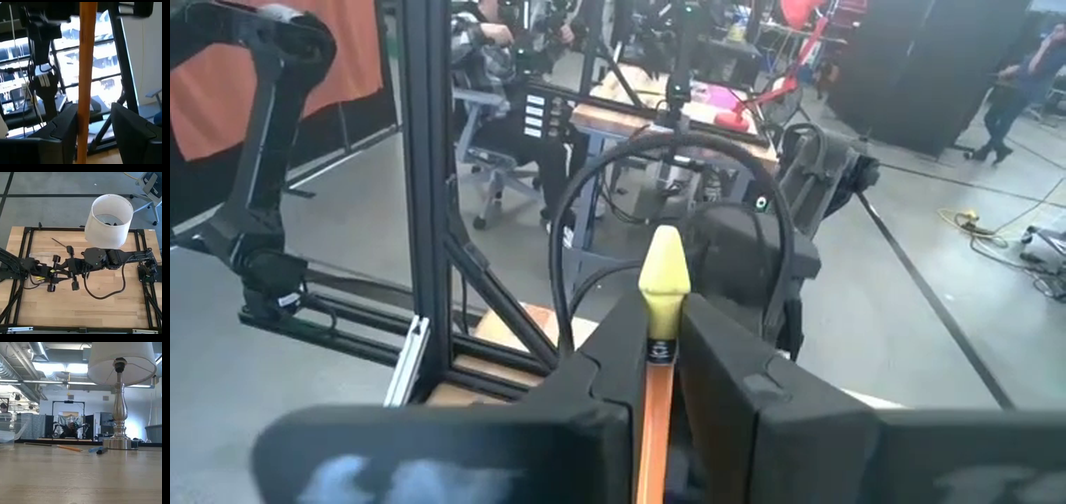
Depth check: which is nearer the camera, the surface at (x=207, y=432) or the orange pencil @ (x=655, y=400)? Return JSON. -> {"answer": "orange pencil @ (x=655, y=400)"}
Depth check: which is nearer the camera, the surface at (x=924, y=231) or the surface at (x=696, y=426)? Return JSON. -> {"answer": "surface at (x=696, y=426)"}
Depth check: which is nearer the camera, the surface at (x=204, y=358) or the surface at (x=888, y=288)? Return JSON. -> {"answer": "surface at (x=204, y=358)"}
